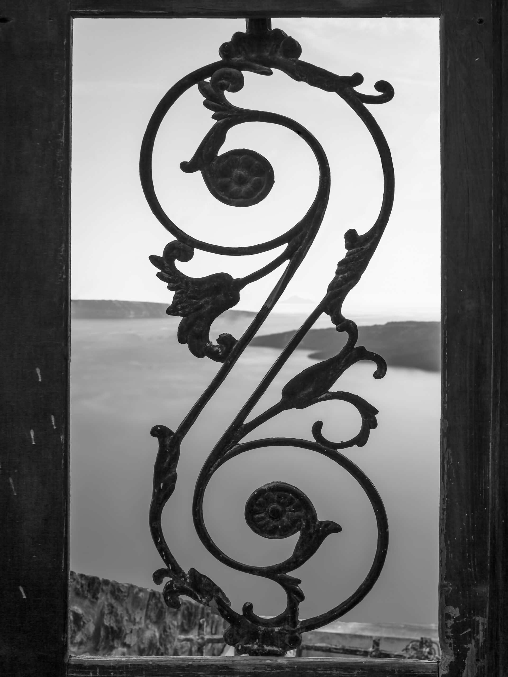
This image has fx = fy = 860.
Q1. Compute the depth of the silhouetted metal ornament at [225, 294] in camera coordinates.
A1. ~1.005 meters

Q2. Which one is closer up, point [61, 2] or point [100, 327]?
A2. point [61, 2]

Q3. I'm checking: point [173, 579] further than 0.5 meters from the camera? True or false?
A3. true

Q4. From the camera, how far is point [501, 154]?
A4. ~0.997 meters

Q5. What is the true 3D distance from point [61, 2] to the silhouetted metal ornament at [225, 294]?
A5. ~0.387 meters

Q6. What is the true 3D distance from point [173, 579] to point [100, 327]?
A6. ~0.411 meters

